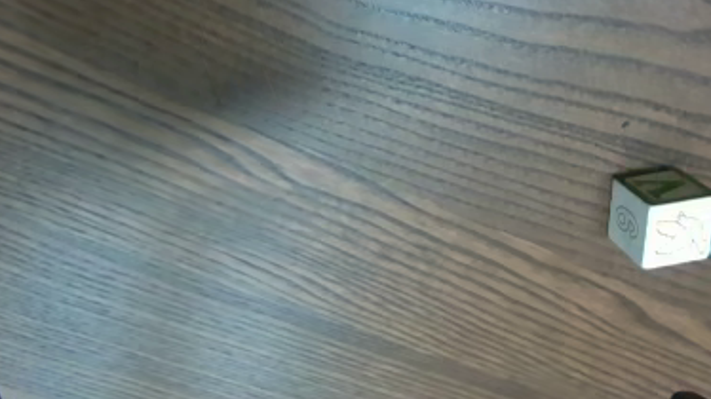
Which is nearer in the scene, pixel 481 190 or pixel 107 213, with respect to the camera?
pixel 107 213

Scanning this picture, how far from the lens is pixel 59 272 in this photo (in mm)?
254

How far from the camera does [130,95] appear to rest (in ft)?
0.746

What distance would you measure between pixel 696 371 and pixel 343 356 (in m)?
0.196

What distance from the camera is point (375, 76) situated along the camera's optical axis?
24.0 centimetres

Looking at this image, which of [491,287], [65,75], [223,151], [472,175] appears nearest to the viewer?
[65,75]

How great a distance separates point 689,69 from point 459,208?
0.359 feet

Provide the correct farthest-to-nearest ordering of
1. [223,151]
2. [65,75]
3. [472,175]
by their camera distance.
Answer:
1. [472,175]
2. [223,151]
3. [65,75]

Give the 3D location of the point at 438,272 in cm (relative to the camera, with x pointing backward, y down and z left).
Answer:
(-28.5, 3.4, -3.7)

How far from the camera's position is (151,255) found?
258 millimetres

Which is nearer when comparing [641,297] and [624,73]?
[624,73]

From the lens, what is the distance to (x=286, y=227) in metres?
0.262

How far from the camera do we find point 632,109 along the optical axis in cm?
26.5

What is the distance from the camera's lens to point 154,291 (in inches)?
10.47

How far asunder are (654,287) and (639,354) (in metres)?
0.042

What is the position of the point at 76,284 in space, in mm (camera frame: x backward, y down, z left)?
(-258, 36, 120)

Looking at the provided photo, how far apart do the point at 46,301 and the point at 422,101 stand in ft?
0.593

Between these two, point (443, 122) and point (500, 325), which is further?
point (500, 325)

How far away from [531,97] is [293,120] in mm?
97

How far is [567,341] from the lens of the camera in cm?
31.7

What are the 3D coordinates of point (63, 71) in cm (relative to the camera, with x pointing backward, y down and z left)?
(-22.0, -4.7, 10.6)

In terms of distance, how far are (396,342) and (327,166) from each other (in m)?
0.100

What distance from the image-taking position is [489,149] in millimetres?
262
